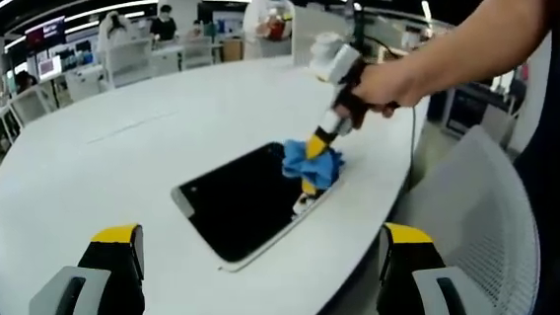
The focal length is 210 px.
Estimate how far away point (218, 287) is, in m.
0.172
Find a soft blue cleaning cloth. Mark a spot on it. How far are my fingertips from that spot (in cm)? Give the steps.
Where the fingertips would meet: at (252, 215), depth: about 12.4 cm
Soft blue cleaning cloth: at (319, 170), depth: about 31.4 cm
Forward = object depth - fingertip depth = 31.4 - 12.4 = 19.0 cm
Right of the fingertips: about 10.1 cm
Down from the fingertips: about 0.6 cm
Distance = sqrt(forward^2 + right^2 + down^2) = sqrt(19.0^2 + 10.1^2 + 0.6^2) = 21.5 cm
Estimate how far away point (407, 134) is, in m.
0.457
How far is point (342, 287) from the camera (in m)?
0.166
